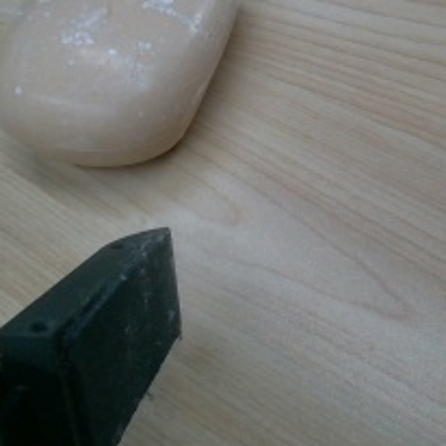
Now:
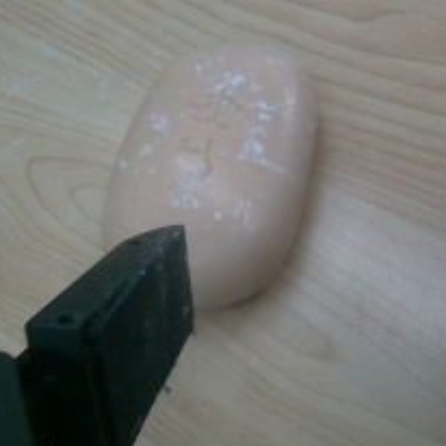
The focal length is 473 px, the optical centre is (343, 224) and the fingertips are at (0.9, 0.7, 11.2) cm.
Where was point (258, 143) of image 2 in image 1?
out of view
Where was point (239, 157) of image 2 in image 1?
[144, 5]
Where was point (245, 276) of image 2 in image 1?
[138, 117]
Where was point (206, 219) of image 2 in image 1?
[99, 55]
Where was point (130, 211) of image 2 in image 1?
[19, 48]
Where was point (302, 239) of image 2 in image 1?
[211, 111]
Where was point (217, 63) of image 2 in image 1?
out of view
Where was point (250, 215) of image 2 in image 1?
[148, 56]
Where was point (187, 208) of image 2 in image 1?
[79, 45]
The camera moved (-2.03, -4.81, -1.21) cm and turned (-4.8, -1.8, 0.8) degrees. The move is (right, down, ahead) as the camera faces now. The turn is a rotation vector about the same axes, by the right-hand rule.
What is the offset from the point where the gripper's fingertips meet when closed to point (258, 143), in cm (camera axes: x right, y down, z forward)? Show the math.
Same point in image 1: out of view, so can't triangulate
Depth ≈ 13.3 cm
Right of the camera = (x − centre x) × depth / focal length = (258 − 343) × 13.3 / 473 = -2.4 cm
Down from the camera = (y − centre y) × depth / focal length = (143 − 224) × 13.3 / 473 = -2.3 cm
From the fingertips = (right, down, depth) − fingertips = (-2.4, -2.3, 13.3) − (0.9, 0.7, 11.2) = (-3.3, -3.0, 2.1) cm
Between the fingers? no
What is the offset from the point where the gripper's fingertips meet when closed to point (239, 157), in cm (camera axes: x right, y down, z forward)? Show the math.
Same point in image 1: (144, 5)
Lens distortion: small
Corrected for the turn = (144, 5) rotated by (4.8, 1.8, -0.8) degrees = (150, -39)
Parallax in y = -39 − 157 = -196 px
Pixels from centre = -39 − 224 = -263 px
Depth = (focal length × move down − pixels from centre × move ahead) / parallax = (473 × (-4.81) − (-263) × (-1.21)) / (-196) = (-2275.13 − 318.23) / (-196) = -2593.36 / (-196) = 13.2 cm
Right of the camera = (x − centre x) × depth / focal length = (239 − 343) × 13.2 / 473 = -2.9 cm
Down from the camera = (y − centre y) × depth / focal length = (157 − 224) × 13.2 / 473 = -1.9 cm
From the fingertips = (right, down, depth) − fingertips = (-2.9, -1.9, 13.2) − (0.9, 0.7, 11.2) = (-3.8, -2.6, 2.0) cm
Between the fingers? no
